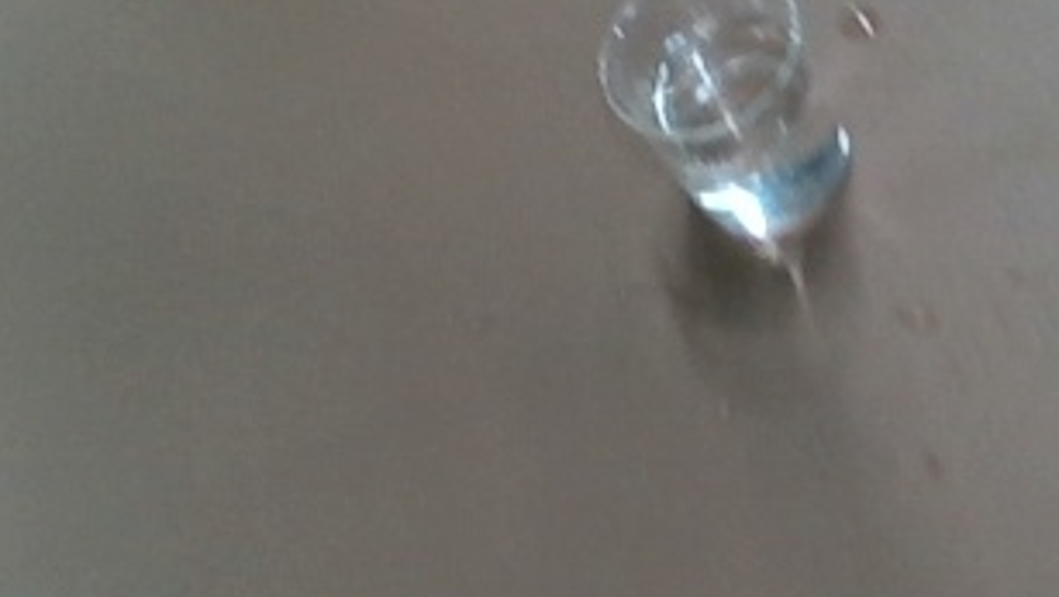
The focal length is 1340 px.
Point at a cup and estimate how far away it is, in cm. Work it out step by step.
Position in the image: (705, 67)
Opposite edges: (665, 159), (801, 42)
Apparent size = sqrt((801 - 665)**2 + (159 - 42)**2) = 179 px
True size ~ 4.9 cm
Distance = focal length * true size / apparent size = 1340 * 4.9 / 179 = 36.7 cm
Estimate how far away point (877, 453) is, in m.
0.319
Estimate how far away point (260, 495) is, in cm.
37.5
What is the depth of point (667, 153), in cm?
36.2
